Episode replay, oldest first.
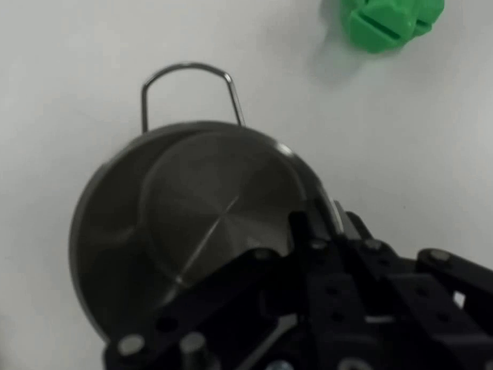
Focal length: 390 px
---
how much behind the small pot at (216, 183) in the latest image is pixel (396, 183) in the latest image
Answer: 6.7 cm
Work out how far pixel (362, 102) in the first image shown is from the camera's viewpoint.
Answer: 25.0 cm
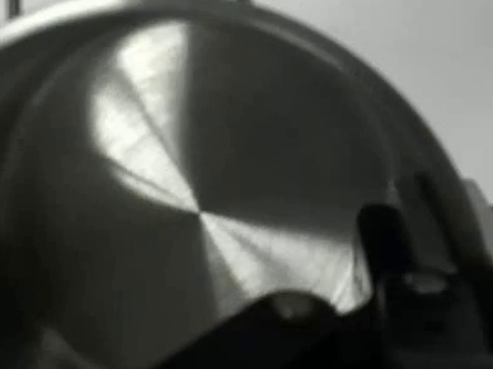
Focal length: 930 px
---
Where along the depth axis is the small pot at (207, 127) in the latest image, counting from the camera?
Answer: 19.2 cm
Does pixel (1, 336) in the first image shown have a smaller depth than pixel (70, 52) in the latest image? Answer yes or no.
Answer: no
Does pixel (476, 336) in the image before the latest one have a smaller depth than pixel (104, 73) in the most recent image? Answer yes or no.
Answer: yes
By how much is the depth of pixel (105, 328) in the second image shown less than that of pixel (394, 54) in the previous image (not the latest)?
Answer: 3.4 cm
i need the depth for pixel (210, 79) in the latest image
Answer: 18.7 cm
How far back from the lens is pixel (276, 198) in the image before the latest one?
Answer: 19.2 cm
